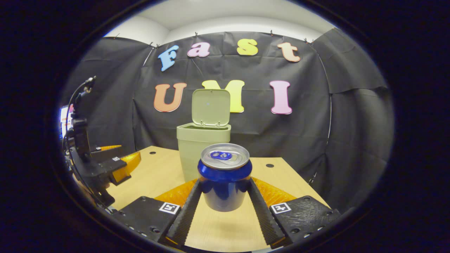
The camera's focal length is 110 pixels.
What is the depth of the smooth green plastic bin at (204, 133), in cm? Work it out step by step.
Real size ≈ 18.7 cm
Edge pixels: (177, 135), (230, 134)
Size in the image = √((230 − 177)² + (135 − 134)²) = 53 px
Distance from the camera = focal length × real size ÷ size in the image = 110 × 18.7 ÷ 53 = 38.8 cm
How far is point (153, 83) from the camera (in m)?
0.85
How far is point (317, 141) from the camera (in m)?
0.71
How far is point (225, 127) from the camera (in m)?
0.54
